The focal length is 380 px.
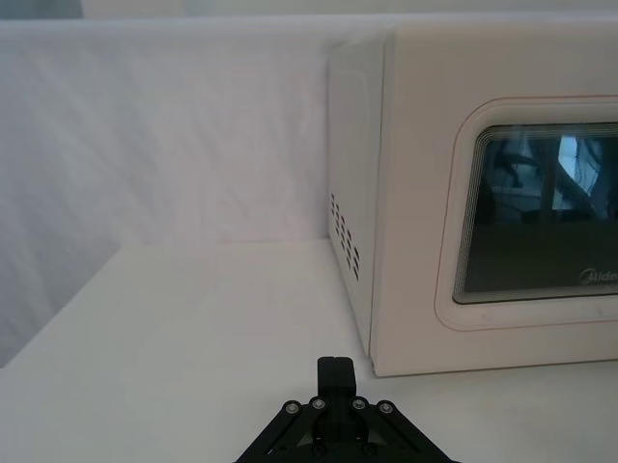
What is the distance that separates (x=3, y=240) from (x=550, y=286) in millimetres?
666

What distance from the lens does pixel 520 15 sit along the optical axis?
1.540ft

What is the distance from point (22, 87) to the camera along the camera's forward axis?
0.458m

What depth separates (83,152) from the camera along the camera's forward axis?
0.496 metres

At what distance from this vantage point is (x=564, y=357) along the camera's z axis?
0.297m

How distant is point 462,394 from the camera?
27.9cm

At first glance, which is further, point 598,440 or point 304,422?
point 598,440

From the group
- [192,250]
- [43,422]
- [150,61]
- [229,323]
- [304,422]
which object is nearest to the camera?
[304,422]

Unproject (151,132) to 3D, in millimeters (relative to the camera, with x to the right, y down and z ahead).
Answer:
(-208, -128, 492)

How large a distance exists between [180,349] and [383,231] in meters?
0.215

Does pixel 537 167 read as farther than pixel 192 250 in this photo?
No

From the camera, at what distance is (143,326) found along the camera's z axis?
0.370 metres

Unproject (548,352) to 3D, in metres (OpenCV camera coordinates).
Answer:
(0.183, 0.094, 0.293)

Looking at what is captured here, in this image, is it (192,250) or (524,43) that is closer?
(524,43)

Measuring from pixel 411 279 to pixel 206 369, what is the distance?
182mm

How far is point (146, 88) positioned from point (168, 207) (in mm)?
159

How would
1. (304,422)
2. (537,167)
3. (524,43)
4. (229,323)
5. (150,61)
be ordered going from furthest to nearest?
(150,61) > (229,323) > (537,167) > (524,43) > (304,422)

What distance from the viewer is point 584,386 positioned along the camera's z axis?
0.282 meters

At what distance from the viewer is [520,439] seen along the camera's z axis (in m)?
0.241

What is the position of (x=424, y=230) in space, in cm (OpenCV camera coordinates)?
(7.0, -0.1, 24.1)

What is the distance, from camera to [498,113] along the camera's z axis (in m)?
0.214

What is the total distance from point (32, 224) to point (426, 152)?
55.5 centimetres

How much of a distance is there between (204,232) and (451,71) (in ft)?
1.422
